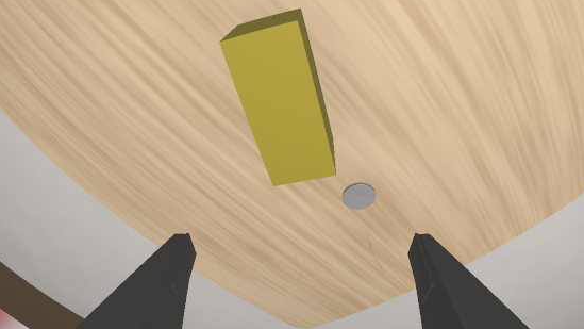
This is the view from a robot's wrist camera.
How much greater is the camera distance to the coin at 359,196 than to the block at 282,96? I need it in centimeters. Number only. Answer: 6.0
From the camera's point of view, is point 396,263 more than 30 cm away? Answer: no
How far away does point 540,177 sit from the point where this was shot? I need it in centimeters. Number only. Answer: 16.0
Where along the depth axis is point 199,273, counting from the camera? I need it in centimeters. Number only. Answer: 23.1
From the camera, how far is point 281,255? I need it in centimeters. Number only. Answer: 21.0
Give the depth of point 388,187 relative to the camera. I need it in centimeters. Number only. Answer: 17.1
